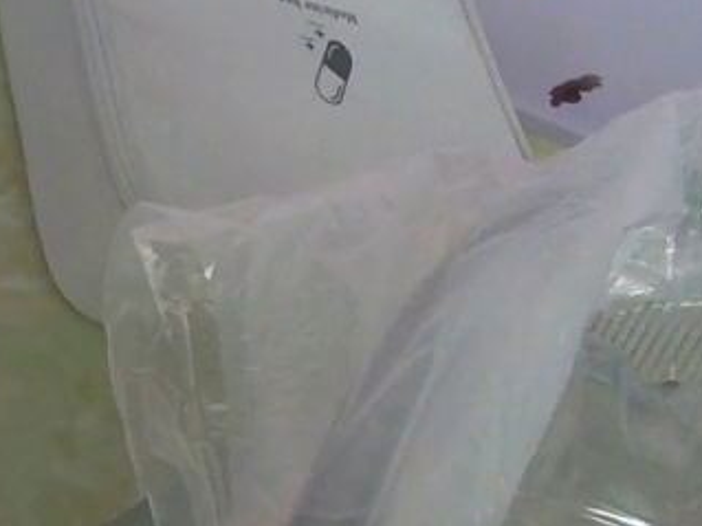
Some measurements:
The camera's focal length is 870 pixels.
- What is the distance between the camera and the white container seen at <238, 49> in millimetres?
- Close to 391 mm.
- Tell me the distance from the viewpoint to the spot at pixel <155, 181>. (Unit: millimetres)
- 330 mm or so.
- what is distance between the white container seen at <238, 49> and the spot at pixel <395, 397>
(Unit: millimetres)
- That's roughly 324 mm.
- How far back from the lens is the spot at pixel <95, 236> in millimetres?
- Depth: 345 mm.
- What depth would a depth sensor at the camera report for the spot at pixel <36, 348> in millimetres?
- Close to 365 mm.
